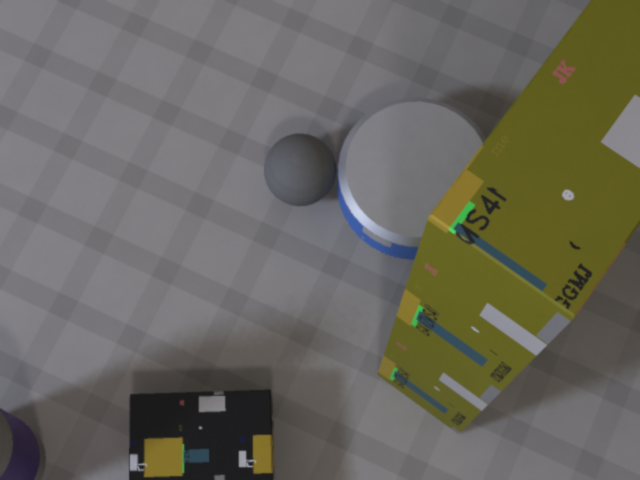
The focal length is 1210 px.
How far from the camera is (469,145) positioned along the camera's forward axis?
0.655m

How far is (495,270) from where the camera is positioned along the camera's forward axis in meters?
0.375

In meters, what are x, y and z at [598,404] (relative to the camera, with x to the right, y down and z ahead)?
(0.150, 0.088, 0.652)

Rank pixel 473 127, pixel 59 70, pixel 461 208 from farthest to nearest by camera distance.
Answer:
pixel 59 70 > pixel 473 127 > pixel 461 208

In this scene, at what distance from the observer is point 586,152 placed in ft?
1.240

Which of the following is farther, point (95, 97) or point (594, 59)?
point (95, 97)

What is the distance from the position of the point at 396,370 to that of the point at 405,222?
82mm

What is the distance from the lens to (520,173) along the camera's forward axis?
0.376m

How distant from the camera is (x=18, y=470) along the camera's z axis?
23.16 inches

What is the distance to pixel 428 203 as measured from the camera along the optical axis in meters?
0.645

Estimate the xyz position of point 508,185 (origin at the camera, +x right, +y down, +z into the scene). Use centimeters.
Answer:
(5.8, -1.7, 37.5)

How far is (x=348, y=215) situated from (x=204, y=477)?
16.0 centimetres

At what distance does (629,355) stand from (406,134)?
170 millimetres

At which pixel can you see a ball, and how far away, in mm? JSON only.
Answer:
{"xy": [300, 169], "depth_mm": 646}

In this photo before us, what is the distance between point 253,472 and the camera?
611mm

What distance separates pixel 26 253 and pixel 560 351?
11.74 inches

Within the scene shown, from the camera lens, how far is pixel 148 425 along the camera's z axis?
61.7 centimetres

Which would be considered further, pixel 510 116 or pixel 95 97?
pixel 95 97
